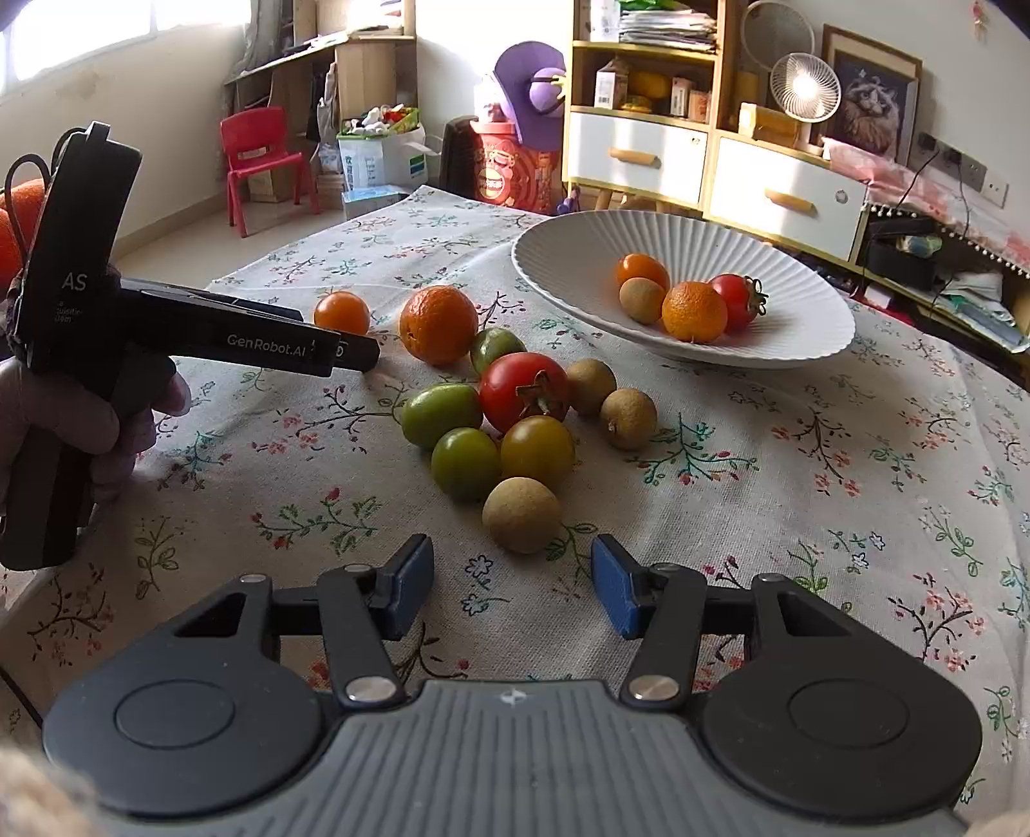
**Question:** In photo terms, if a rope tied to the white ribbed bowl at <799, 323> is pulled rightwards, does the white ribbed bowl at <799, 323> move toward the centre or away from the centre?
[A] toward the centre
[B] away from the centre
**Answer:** B

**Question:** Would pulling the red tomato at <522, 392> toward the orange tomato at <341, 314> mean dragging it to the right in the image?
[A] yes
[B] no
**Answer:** B

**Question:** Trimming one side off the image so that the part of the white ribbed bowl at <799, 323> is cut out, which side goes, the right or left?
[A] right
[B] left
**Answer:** A

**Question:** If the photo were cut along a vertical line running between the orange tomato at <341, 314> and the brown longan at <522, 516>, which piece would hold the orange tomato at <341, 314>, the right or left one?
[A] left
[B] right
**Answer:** A

